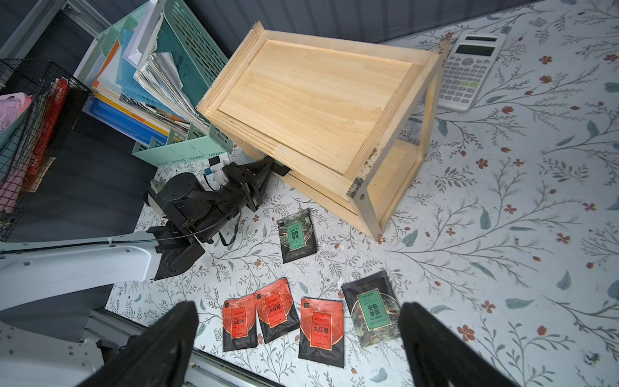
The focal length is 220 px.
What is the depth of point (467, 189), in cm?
36.6
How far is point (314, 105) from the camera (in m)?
0.280
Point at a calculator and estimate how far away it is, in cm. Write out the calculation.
Position in the image: (474, 54)
Edge pixels: (445, 107), (485, 33)
Apparent size = √((485 − 445)² + (107 − 33)²) = 84 px
Physical size ≈ 17.4 cm
Depth = focal length × physical size ÷ apparent size = 220 × 17.4 ÷ 84 = 45.6 cm
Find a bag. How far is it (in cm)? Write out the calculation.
Position in the image: (321, 343)
Edge pixels: (300, 332), (343, 333)
Apparent size = √((343 − 300)² + (333 − 332)²) = 43 px
Physical size ≈ 7.7 cm
Depth = focal length × physical size ÷ apparent size = 220 × 7.7 ÷ 43 = 39.4 cm
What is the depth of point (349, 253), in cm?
40.7
